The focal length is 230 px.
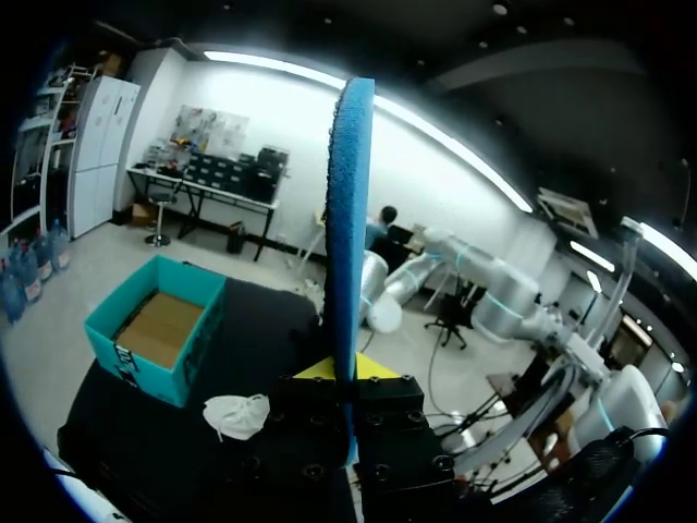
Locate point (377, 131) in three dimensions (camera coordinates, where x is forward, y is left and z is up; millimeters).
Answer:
(2792, -391, 1898)

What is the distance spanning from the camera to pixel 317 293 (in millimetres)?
2696

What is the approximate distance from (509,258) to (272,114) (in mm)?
5270

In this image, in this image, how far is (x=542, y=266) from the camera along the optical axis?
3.638m

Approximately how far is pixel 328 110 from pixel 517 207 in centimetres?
403.4

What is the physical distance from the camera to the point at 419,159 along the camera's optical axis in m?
3.056

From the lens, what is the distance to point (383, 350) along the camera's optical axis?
2.199 metres

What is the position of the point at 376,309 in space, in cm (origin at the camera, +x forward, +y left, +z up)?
(53.7, -6.4, -10.1)

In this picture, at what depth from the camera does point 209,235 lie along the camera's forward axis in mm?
2841

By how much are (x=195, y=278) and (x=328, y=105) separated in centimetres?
292.1

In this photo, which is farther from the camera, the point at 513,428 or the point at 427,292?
the point at 427,292

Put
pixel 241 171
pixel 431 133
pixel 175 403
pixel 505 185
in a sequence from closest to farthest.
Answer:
1. pixel 175 403
2. pixel 241 171
3. pixel 431 133
4. pixel 505 185

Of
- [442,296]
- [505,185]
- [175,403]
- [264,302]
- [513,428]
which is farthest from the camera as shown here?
[442,296]

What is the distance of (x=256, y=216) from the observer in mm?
3046

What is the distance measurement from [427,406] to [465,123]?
361.0 centimetres

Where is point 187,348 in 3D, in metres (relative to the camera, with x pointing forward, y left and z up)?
(0.391, 0.354, -0.177)

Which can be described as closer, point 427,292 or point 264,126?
point 264,126

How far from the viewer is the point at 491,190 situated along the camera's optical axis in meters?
3.453

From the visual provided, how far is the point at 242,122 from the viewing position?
2.394 metres

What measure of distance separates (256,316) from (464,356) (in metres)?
2.792

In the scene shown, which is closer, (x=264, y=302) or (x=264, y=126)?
(x=264, y=302)

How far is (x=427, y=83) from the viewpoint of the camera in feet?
6.707

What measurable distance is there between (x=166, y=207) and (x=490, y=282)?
402.0 centimetres
